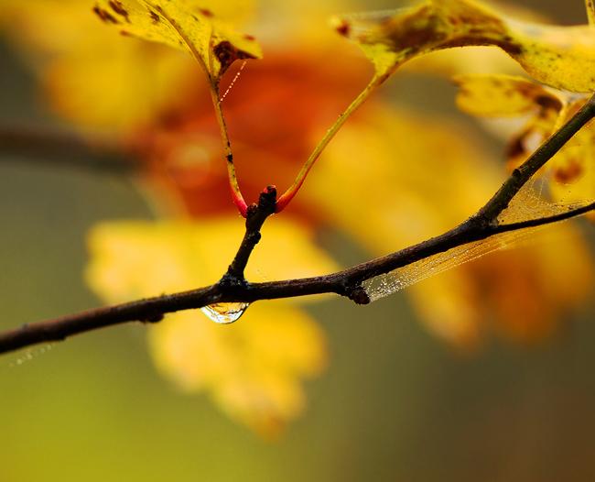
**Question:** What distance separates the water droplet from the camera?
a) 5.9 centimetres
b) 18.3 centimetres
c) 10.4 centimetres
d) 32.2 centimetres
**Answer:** c)

